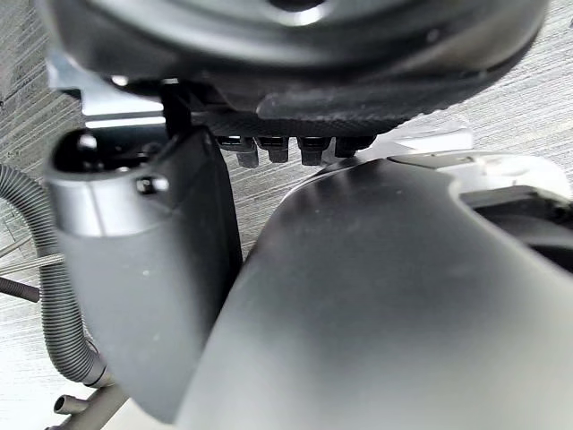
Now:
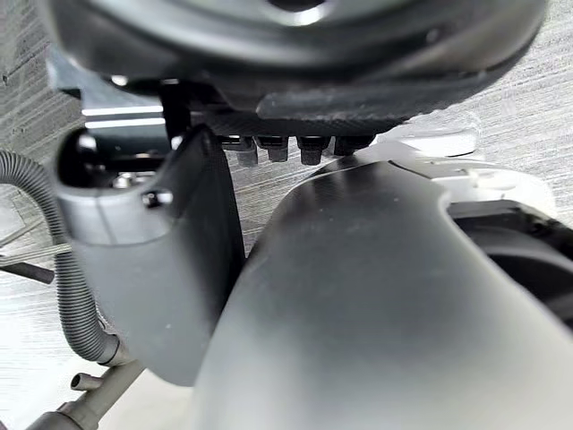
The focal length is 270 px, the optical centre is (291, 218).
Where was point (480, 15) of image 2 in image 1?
on the gripper
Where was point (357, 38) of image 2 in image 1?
on the gripper
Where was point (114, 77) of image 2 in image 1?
on the gripper
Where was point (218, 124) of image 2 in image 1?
on the gripper
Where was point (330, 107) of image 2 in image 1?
on the gripper
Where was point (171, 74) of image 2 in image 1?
on the gripper
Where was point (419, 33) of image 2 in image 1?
on the gripper
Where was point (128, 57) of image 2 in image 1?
on the gripper
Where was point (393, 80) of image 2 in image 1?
on the gripper
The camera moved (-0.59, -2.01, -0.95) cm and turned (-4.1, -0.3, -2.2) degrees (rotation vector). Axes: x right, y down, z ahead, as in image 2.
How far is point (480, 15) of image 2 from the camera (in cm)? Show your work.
Same point in image 1: it moves with the camera, so can't triangulate
Estimated depth ≈ 4.2 cm
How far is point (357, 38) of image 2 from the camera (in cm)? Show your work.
Same point in image 1: it moves with the camera, so can't triangulate
Estimated depth ≈ 4.1 cm
